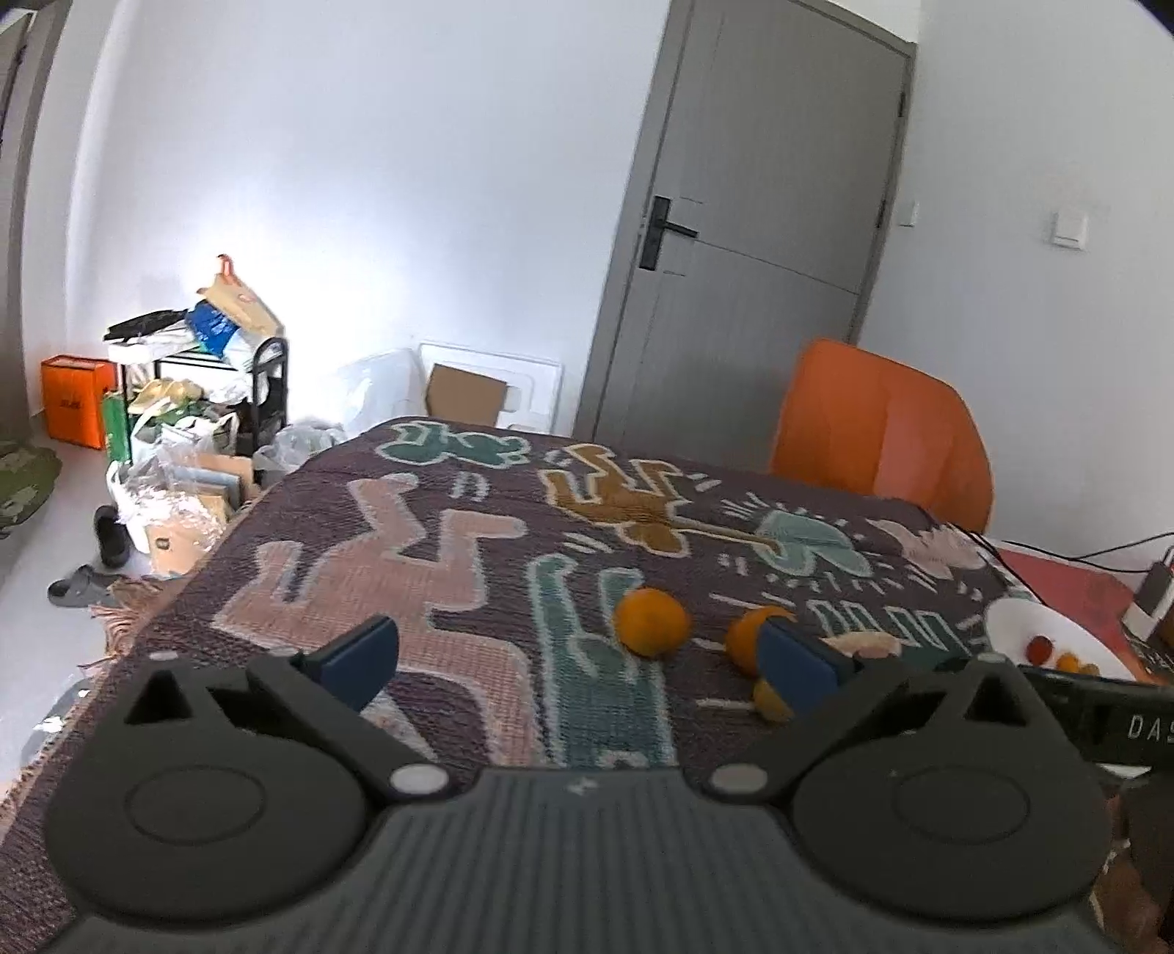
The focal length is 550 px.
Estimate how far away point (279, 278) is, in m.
1.500
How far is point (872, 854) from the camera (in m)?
0.042
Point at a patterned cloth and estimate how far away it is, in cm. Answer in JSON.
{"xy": [503, 548], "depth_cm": 33.7}
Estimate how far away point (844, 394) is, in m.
0.777
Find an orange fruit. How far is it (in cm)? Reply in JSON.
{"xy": [650, 621], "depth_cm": 26.4}
